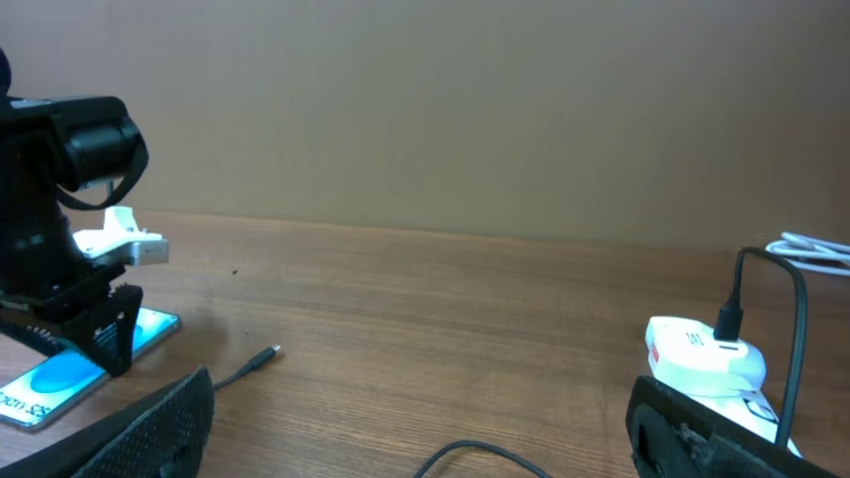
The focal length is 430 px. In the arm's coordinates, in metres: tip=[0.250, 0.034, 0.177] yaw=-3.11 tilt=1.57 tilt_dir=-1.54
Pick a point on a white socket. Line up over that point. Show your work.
White socket: pixel (703, 359)
Going straight down, the gripper lands: below the picture
Gap right in the picture ≈ 0.198 m
Gap up in the picture ≈ 0.169 m
Picture right, in the arm's axes = (cos(yaw), sin(yaw)) = (cos(-3.11), sin(-3.11)) = (-1.000, -0.032)
Picture up, in the arm's axes = (-sin(yaw), cos(yaw)) = (0.032, -1.000)
Move = gap right * picture right + gap up * picture up = 0.198 * (-1.000, -0.032) + 0.169 * (0.032, -1.000) = (-0.193, -0.175) m
New position = tip + move = (0.250, 0.034) + (-0.193, -0.175) = (0.057, -0.141) m
Length of the move = sqrt((-0.193)^2 + (-0.175)^2) = 0.261 m
Lined up already (within 0.02 m)? 0.261 >= 0.02, so no
